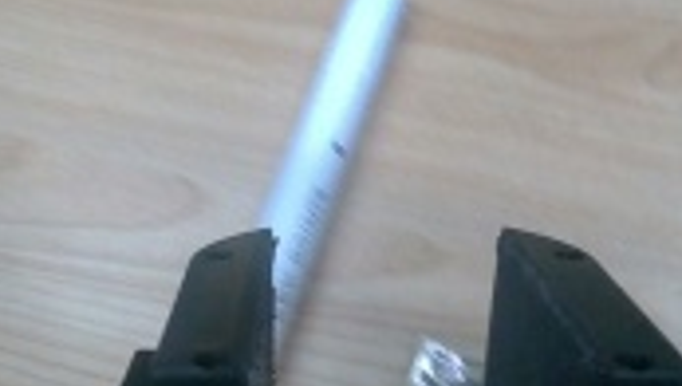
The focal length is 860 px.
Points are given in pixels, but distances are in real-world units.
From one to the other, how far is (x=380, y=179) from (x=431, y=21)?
43 mm

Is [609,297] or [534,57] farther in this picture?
[534,57]

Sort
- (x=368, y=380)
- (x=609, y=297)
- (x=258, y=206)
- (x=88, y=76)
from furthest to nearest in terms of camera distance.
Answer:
(x=88, y=76), (x=258, y=206), (x=368, y=380), (x=609, y=297)

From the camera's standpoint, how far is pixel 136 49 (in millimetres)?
198

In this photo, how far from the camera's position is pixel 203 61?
0.641 ft

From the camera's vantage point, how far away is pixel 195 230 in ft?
0.565

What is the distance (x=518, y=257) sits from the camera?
0.319ft

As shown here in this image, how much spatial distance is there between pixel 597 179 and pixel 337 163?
0.172 feet

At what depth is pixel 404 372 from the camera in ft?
0.507

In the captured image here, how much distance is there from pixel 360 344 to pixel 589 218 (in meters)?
0.052

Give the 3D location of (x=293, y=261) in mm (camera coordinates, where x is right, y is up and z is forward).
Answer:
(-9, -13, 158)

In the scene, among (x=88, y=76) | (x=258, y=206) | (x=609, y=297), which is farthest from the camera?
(x=88, y=76)

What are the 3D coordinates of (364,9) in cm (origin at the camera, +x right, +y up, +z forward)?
(0.5, 3.9, 18.6)

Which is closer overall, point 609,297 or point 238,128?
point 609,297

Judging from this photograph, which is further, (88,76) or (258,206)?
(88,76)

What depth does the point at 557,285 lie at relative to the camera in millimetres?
89

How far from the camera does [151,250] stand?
17.0 cm

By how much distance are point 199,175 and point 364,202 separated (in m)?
0.035

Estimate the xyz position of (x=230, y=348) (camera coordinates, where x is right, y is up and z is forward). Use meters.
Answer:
(-0.010, -0.014, 0.078)

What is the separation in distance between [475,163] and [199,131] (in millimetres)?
59

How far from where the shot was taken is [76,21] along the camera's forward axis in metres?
0.203

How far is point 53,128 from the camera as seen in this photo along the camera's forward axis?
0.187m

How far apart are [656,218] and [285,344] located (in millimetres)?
76
